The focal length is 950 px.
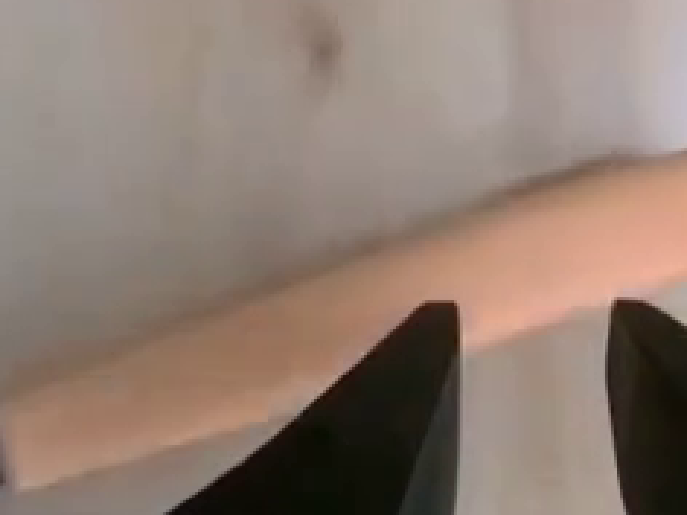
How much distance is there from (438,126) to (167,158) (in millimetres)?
48

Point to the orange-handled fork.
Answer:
[231, 368]

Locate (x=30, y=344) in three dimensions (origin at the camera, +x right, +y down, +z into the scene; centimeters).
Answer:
(-4.7, 1.3, 14.9)

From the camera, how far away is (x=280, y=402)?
149 millimetres

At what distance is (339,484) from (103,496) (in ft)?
0.299

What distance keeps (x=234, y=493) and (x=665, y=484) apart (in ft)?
0.129

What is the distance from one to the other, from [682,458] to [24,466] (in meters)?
0.099

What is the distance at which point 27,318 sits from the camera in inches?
5.87

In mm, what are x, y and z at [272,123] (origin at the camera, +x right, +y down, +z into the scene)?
(-12, -23, 163)

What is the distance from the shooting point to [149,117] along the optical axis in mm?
156

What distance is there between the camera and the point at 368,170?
0.551ft

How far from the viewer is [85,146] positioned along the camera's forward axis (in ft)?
0.501

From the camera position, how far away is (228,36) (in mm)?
160

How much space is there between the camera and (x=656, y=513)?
0.086 meters

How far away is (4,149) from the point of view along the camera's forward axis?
0.484ft
